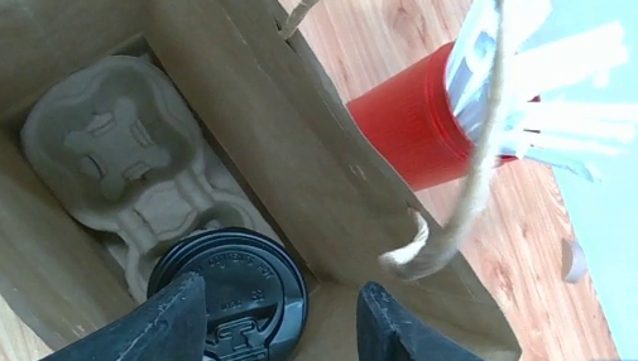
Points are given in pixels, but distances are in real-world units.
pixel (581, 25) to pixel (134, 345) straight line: 65.6 cm
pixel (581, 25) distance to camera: 62.6 cm
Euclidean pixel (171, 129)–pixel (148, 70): 4.4 cm
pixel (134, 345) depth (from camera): 9.2 cm
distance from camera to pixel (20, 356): 35.0 cm
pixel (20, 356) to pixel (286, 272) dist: 19.7 cm
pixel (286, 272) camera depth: 31.5 cm
